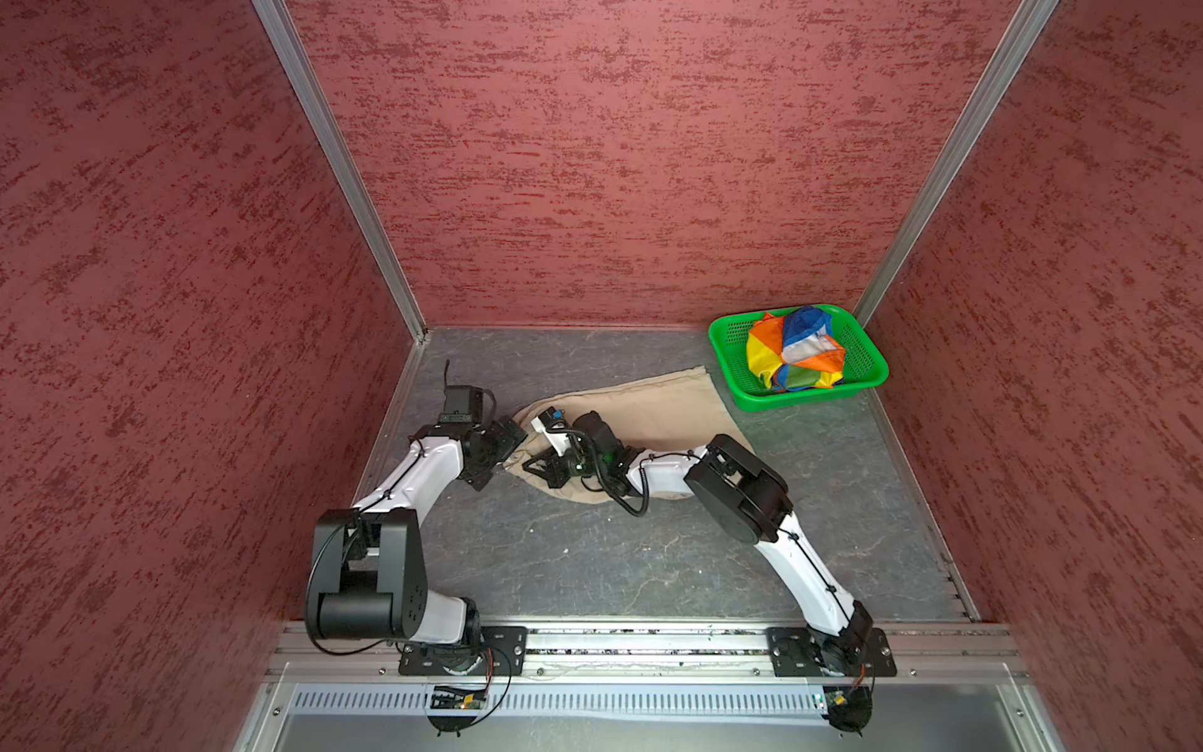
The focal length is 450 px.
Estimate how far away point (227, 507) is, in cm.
65.7
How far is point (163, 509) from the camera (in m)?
0.564
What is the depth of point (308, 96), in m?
0.806
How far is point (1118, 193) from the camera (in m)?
0.617
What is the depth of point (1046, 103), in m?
0.723
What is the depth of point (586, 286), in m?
1.157
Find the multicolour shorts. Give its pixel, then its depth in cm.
(799, 349), 101.5 cm
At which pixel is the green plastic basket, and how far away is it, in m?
(809, 356), 0.982 m
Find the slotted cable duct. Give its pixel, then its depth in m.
(306, 698), 0.712 m
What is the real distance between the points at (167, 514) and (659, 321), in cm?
102.5
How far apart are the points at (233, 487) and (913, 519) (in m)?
1.206
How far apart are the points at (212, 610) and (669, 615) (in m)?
0.685
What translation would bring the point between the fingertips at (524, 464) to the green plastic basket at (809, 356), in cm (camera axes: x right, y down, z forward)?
60.8, -22.4, 4.3
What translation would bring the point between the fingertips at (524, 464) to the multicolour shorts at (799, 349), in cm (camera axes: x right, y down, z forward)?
59.9, -24.0, 7.7
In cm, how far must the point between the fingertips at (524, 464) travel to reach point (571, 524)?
15.6
